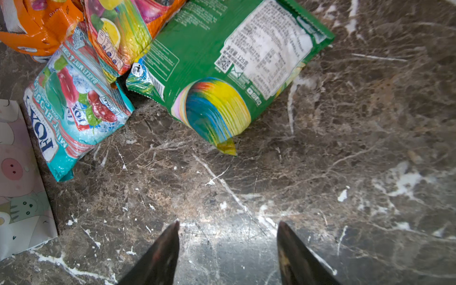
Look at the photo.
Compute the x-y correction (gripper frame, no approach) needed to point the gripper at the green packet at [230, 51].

Right by 4 mm and up by 90 mm

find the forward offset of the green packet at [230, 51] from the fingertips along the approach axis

Approx. 82 mm

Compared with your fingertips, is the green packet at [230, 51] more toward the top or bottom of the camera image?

Top

